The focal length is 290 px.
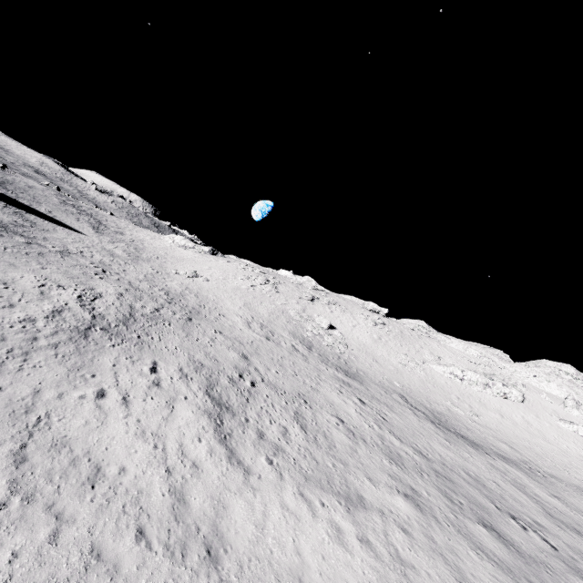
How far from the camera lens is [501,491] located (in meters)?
18.0

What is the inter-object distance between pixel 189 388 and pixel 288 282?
144 feet

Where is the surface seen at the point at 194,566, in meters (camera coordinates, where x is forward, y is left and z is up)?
(7.64, 2.54, -7.20)

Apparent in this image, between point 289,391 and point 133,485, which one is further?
point 289,391

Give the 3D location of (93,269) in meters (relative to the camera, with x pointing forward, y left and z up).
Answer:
(27.39, 18.62, 2.10)

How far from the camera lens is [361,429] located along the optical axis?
18672mm

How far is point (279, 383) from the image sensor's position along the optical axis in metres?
20.7

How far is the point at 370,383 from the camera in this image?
31422 mm

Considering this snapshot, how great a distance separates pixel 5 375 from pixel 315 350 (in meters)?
27.8

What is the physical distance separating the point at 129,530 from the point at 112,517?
23.7 inches

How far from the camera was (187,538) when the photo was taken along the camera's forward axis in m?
8.26

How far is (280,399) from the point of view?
18.3 meters

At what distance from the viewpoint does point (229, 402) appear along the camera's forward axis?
622 inches

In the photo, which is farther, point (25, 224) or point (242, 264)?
point (242, 264)

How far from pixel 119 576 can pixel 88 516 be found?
1.80 metres

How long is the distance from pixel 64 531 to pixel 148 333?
13074 millimetres

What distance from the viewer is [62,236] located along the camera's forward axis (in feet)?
114

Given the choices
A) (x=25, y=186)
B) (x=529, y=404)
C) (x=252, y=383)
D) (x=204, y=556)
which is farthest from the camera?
(x=25, y=186)

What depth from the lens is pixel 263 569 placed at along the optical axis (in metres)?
8.21

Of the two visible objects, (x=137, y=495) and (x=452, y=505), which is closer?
(x=137, y=495)

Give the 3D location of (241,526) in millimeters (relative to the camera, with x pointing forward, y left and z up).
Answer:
(9289, 1582, -7475)

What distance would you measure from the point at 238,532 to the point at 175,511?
2.04 m

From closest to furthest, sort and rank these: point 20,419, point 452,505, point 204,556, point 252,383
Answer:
point 204,556 < point 20,419 < point 452,505 < point 252,383
